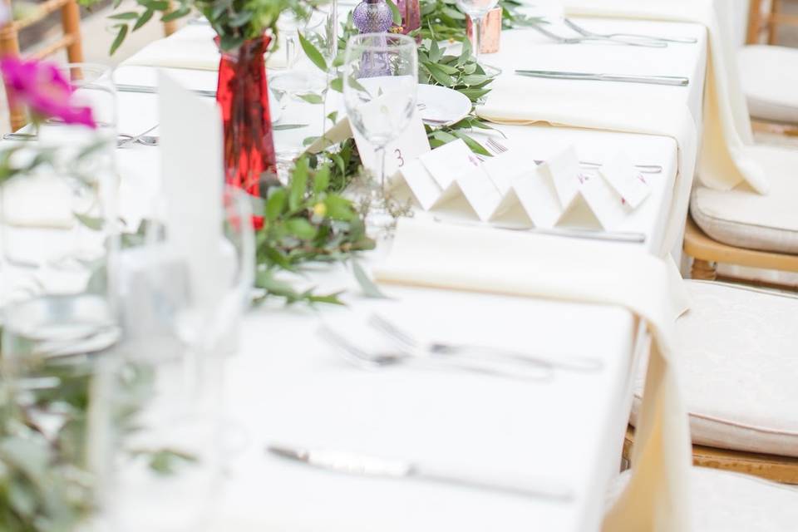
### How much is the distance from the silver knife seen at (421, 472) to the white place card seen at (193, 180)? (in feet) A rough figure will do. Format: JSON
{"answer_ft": 1}

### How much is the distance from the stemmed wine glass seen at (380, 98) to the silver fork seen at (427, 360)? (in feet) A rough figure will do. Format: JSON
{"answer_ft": 1}

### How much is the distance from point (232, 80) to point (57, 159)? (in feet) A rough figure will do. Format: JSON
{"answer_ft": 1}

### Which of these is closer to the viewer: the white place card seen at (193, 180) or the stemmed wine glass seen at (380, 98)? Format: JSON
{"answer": "white place card"}

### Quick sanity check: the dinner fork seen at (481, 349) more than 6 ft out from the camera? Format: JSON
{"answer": false}

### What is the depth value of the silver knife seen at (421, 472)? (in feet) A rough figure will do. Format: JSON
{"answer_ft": 4}

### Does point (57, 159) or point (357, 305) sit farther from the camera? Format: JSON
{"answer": "point (357, 305)"}

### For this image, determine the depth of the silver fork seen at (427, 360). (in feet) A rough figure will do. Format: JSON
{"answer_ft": 4}

